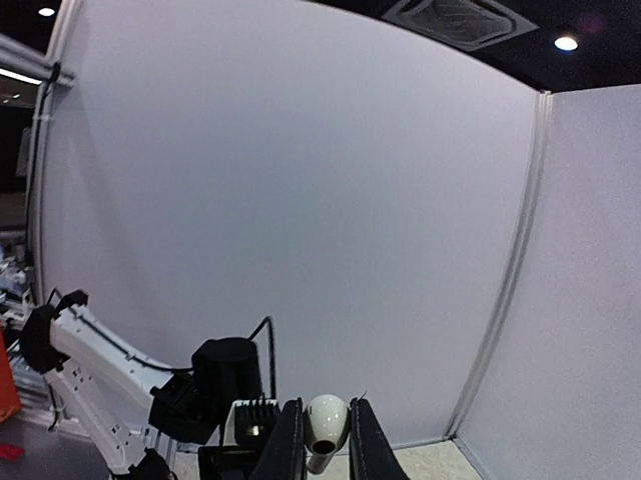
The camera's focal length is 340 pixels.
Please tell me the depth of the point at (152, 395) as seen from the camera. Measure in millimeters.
329 mm.
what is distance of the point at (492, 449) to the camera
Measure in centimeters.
67 cm.
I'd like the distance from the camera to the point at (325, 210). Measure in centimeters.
61 cm.
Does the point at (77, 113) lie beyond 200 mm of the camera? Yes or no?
Yes.
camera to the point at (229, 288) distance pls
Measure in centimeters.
60 cm.
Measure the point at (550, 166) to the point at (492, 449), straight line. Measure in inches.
28 in.
